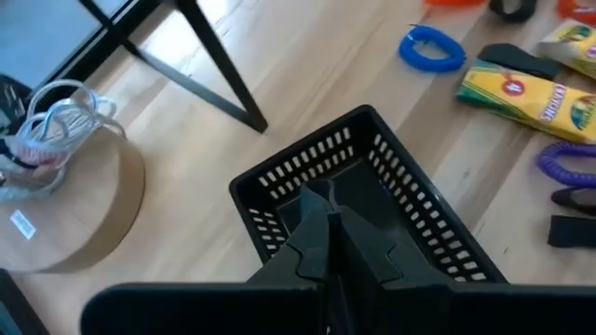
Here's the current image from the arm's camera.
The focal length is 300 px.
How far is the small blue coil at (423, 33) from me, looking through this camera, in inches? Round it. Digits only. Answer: 11
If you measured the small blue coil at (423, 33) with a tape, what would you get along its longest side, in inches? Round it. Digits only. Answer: 2
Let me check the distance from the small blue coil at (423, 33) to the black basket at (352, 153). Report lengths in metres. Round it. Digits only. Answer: 0.14
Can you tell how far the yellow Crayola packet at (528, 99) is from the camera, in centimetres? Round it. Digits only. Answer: 23
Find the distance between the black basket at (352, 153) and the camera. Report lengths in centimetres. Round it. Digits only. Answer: 24
